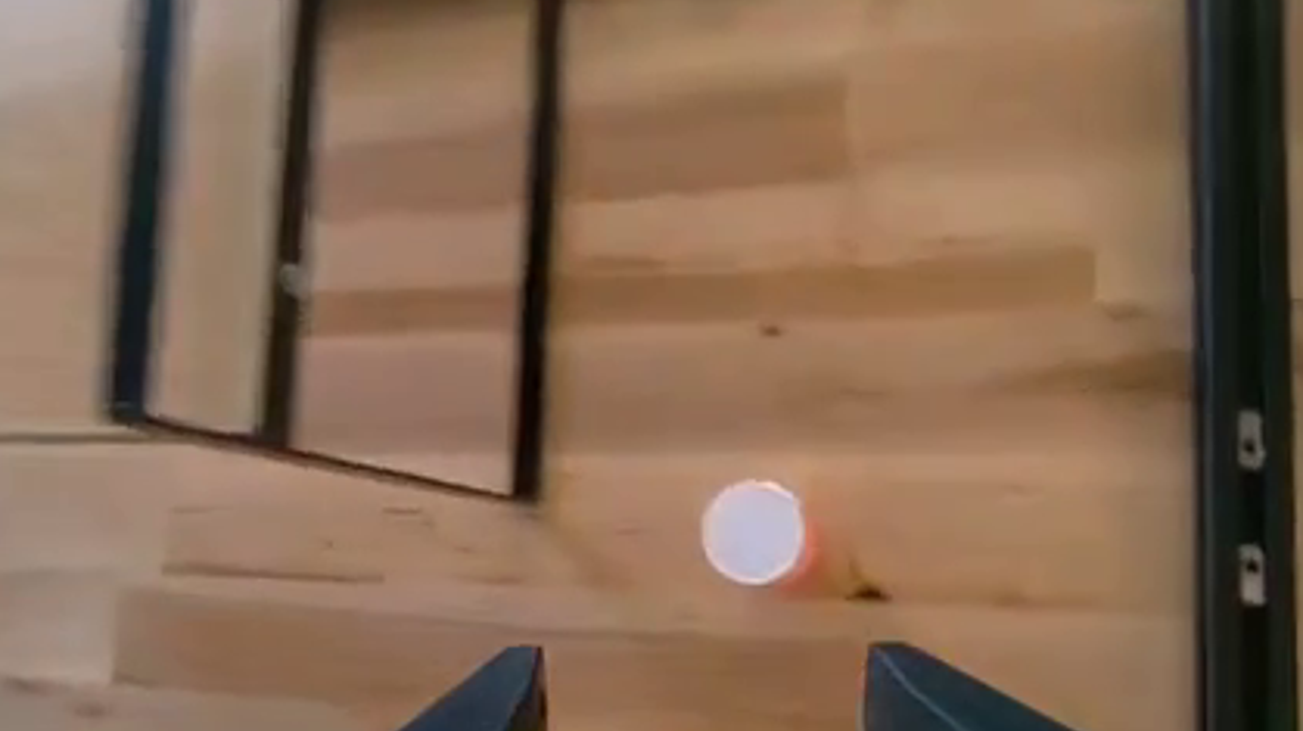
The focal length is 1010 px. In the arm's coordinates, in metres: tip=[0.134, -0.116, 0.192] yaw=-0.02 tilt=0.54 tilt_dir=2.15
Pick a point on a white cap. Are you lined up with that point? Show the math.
White cap: at (754, 545)
Going straight down, the gripper lands at: (884, 627)
Offset right in the picture ≈ -0.026 m
Offset up in the picture ≈ 0.022 m
Picture right, in the arm's axes = (cos(yaw), sin(yaw)) = (cos(-0.02), sin(-0.02)) = (1.000, -0.020)
Picture up, in the arm's axes = (-sin(yaw), cos(yaw)) = (0.020, 1.000)
Move = offset right × picture right + offset up × picture up = -0.026 × (1.000, -0.020) + 0.022 × (0.020, 1.000) = (-0.026, 0.023) m
Goal = tip + move = (0.134, -0.116) + (-0.026, 0.023) = (0.108, -0.093) m
Distance to move = √((-0.026)² + 0.023²) = 0.035 m
Lined up (within 0.02 m)? 0.035 ≥ 0.02, so no
